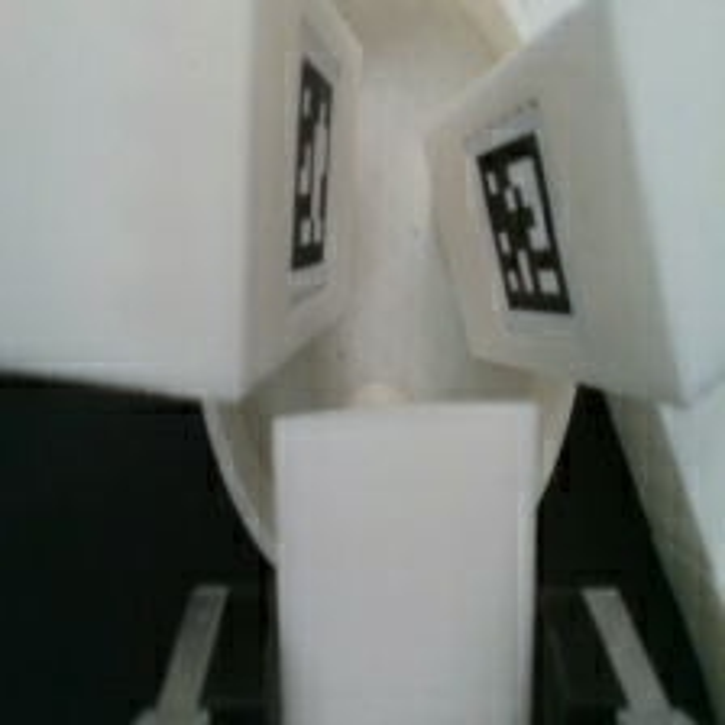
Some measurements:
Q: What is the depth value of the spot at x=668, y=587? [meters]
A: 0.176m
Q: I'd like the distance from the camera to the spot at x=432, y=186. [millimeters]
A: 151mm
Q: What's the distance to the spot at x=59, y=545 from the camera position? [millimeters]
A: 157mm
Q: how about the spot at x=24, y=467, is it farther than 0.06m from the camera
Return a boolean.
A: true
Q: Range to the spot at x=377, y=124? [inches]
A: 6.1in
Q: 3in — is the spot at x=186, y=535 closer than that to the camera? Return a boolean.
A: false
